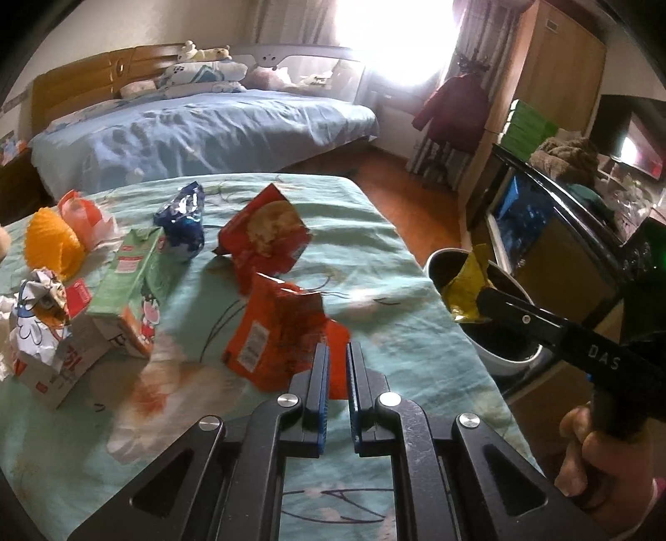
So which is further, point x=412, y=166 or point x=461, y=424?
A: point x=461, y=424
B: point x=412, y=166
B: point x=412, y=166
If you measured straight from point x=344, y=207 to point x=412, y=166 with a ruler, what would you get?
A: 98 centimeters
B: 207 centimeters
B: 207 centimeters
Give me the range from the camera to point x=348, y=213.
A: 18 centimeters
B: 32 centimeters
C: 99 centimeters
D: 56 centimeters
B: 32 centimeters
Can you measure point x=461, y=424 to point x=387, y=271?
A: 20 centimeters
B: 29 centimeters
A: 20 centimeters
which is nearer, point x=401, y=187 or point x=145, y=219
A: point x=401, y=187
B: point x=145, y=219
B: point x=145, y=219
